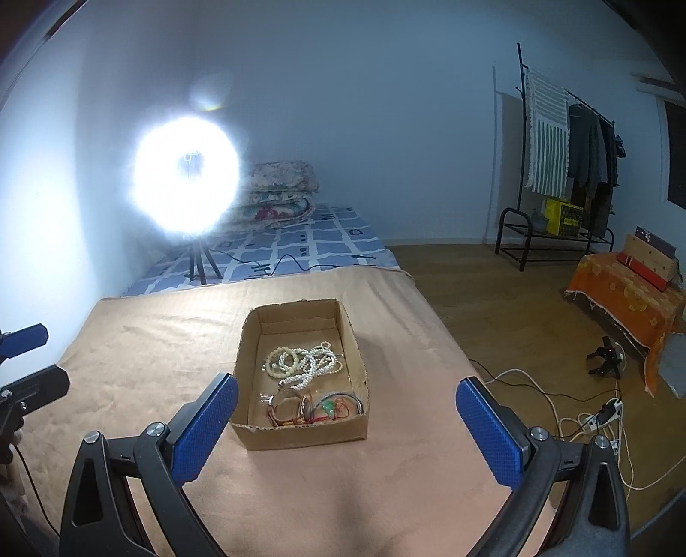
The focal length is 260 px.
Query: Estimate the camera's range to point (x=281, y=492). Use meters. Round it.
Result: 0.24 m
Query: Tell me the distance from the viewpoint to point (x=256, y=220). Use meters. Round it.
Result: 1.21 m
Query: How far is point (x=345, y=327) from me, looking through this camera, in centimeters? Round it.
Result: 44 cm
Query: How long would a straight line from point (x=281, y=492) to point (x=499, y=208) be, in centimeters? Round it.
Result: 235 cm
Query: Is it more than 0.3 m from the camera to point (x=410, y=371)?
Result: Yes
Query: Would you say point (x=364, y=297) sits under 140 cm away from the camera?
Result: Yes
